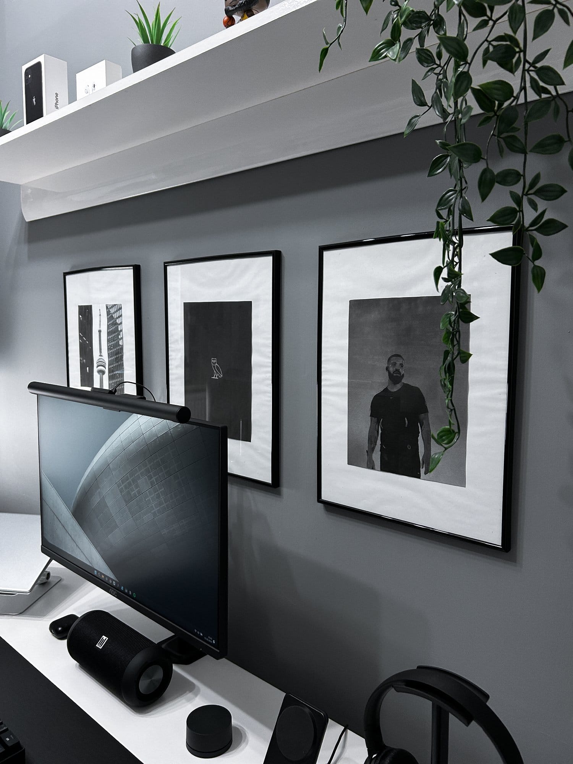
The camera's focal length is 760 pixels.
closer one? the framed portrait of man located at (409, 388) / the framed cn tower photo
The framed portrait of man.
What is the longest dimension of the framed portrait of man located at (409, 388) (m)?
0.64 meters.
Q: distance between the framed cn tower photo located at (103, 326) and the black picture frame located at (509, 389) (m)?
1.36 meters.
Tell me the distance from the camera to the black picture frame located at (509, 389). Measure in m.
1.51 meters.
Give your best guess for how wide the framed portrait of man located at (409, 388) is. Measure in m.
0.42 meters.
